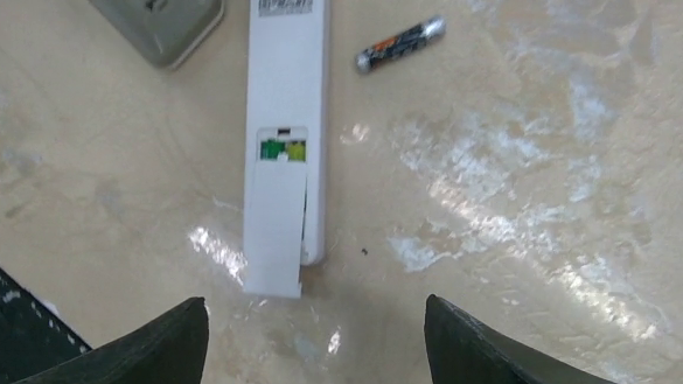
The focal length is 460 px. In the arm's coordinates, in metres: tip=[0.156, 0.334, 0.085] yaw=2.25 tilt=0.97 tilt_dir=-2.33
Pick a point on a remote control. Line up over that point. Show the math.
Remote control: at (286, 82)
Where the gripper would land: (345, 301)
Offset right in the picture: about -0.023 m
Offset up in the picture: about 0.098 m
Picture right, in the arm's axes = (cos(yaw), sin(yaw)) = (cos(2.25), sin(2.25)) = (-0.628, 0.778)
Picture up, in the arm's axes = (-sin(yaw), cos(yaw)) = (-0.778, -0.628)
Move = offset right * picture right + offset up * picture up = -0.023 * (-0.628, 0.778) + 0.098 * (-0.778, -0.628) = (-0.062, -0.079) m
New position = tip + move = (0.156, 0.334) + (-0.062, -0.079) = (0.094, 0.255) m
Distance to move = sqrt((-0.062)^2 + (-0.079)^2) = 0.100 m
Lined up before the move (within 0.02 m)? 0.100 >= 0.02, so no
